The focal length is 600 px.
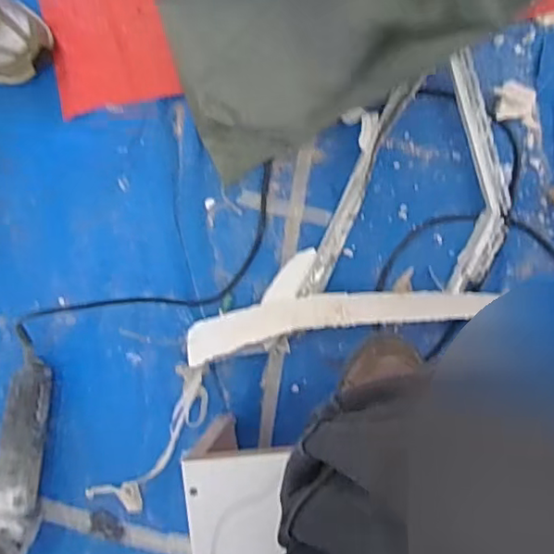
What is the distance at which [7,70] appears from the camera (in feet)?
2.422

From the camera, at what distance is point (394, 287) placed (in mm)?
760

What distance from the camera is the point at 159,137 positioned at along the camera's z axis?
76.7cm

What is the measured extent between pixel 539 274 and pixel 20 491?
0.701 metres

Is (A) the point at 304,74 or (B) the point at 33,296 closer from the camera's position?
(A) the point at 304,74

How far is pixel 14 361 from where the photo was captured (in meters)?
0.826

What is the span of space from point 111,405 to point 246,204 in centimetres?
32.6

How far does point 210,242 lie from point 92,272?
0.536 feet

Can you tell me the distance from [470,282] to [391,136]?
0.203 metres

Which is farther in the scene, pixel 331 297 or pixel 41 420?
pixel 41 420

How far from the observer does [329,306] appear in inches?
27.67

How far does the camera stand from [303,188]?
2.519 ft

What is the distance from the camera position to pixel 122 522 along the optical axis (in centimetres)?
81.4

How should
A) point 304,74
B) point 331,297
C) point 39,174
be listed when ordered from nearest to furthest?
point 304,74 < point 331,297 < point 39,174

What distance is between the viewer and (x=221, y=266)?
784 mm

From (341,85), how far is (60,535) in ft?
2.285

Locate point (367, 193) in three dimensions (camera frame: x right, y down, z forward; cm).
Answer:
(11.3, -10.7, 75.7)

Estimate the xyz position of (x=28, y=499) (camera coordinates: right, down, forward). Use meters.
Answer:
(-0.318, 0.284, 0.784)

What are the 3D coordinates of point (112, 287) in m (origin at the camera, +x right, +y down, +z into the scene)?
(-0.217, 0.013, 0.795)

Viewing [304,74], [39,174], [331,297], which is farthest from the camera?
[39,174]

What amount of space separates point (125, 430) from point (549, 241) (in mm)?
597

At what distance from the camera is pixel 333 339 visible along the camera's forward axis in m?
0.774

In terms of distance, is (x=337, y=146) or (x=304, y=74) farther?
(x=337, y=146)
